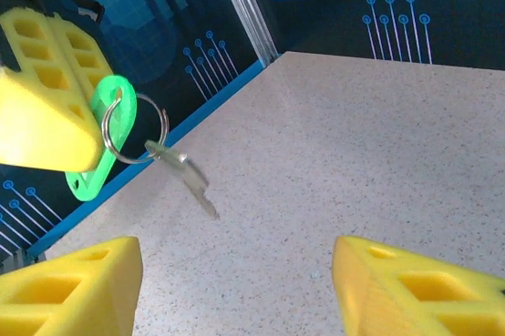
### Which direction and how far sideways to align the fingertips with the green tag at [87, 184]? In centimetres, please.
5.2cm to the left.

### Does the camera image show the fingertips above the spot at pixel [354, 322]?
Yes.

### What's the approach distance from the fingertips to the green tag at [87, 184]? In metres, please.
~0.033m.

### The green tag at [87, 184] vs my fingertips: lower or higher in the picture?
Higher.

